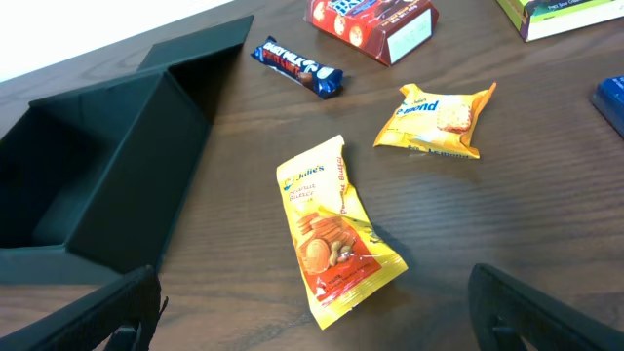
Prompt: Along the direction of approach, how far does the small blue packet at (313, 74) lie ahead of the tips (cm)? Roughly is fine. Reply in plain English.
Response: Along the tool axis, the small blue packet at (313, 74) sits beyond the tool tip by 25 cm.

Prompt: how far ahead of the gripper tips is the yellow packet at (349, 263) along its axis
Report lengths in cm. Roughly is fine. Reply in plain English.
Response: In the pointing direction, the distance still to close between the jaws and the yellow packet at (349, 263) is 8 cm.

Prompt: Determine whether the gripper is lined up with the small blue packet at (313, 74) to a tolerance of 1.6 cm.
Response: no

